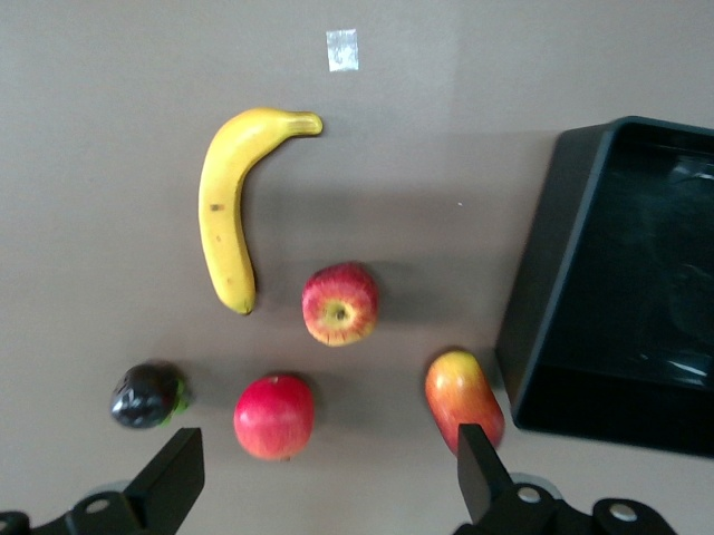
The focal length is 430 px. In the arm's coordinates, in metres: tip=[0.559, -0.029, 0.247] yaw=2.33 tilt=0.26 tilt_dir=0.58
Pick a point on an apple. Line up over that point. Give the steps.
Apple: at (340, 294)
Going straight down, the gripper lands at: (361, 248)
Gap right in the picture ≈ -0.015 m
Gap up in the picture ≈ -0.023 m
Picture right, in the arm's axes = (cos(yaw), sin(yaw)) = (cos(2.33), sin(2.33)) = (-0.688, 0.725)
Picture up, in the arm's axes = (-sin(yaw), cos(yaw)) = (-0.725, -0.688)
Move = gap right × picture right + gap up × picture up = -0.015 × (-0.688, 0.725) + (-0.023) × (-0.725, -0.688) = (0.027, 0.005) m
Goal = tip + move = (0.559, -0.029) + (0.027, 0.005) = (0.586, -0.024) m
Length of the move = √(0.027² + 0.005²) = 0.027 m
Lined up before the move (within 0.02 m)? 0.027 ≥ 0.02, so no
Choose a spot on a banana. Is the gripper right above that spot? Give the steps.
Banana: at (253, 133)
Going straight down, the gripper lands at: (361, 248)
Gap right in the picture ≈ -0.081 m
Gap up in the picture ≈ 0.105 m
Picture right, in the arm's axes = (cos(yaw), sin(yaw)) = (cos(2.33), sin(2.33)) = (-0.688, 0.725)
Picture up, in the arm's axes = (-sin(yaw), cos(yaw)) = (-0.725, -0.688)
Move = gap right × picture right + gap up × picture up = -0.081 × (-0.688, 0.725) + 0.105 × (-0.725, -0.688) = (-0.020, -0.131) m
Goal = tip + move = (0.559, -0.029) + (-0.020, -0.131) = (0.539, -0.160) m
Length of the move = √((-0.020)² + (-0.131)²) = 0.133 m
Lined up (within 0.02 m)? 0.133 ≥ 0.02, so no
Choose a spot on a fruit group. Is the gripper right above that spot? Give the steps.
Fruit group: at (457, 389)
Going straight down, the gripper lands at: (361, 248)
Gap right in the picture ≈ 0.087 m
Gap up in the picture ≈ -0.120 m
Picture right, in the arm's axes = (cos(yaw), sin(yaw)) = (cos(2.33), sin(2.33)) = (-0.688, 0.725)
Picture up, in the arm's axes = (-sin(yaw), cos(yaw)) = (-0.725, -0.688)
Move = gap right × picture right + gap up × picture up = 0.087 × (-0.688, 0.725) + (-0.120) × (-0.725, -0.688) = (0.027, 0.146) m
Goal = tip + move = (0.559, -0.029) + (0.027, 0.146) = (0.586, 0.117) m
Length of the move = √(0.027² + 0.146²) = 0.148 m
Lined up (within 0.02 m)? 0.148 ≥ 0.02, so no
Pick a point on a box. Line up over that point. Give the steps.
Box: at (606, 342)
Going straight down, the gripper lands at: (361, 248)
Gap right in the picture ≈ 0.240 m
Gap up in the picture ≈ -0.100 m
Picture right, in the arm's axes = (cos(yaw), sin(yaw)) = (cos(2.33), sin(2.33)) = (-0.688, 0.725)
Picture up, in the arm's axes = (-sin(yaw), cos(yaw)) = (-0.725, -0.688)
Move = gap right × picture right + gap up × picture up = 0.240 × (-0.688, 0.725) + (-0.100) × (-0.725, -0.688) = (-0.093, 0.243) m
Goal = tip + move = (0.559, -0.029) + (-0.093, 0.243) = (0.466, 0.214) m
Length of the move = √((-0.093)² + 0.243²) = 0.260 m
Lined up before the move (within 0.02 m)? 0.260 ≥ 0.02, so no
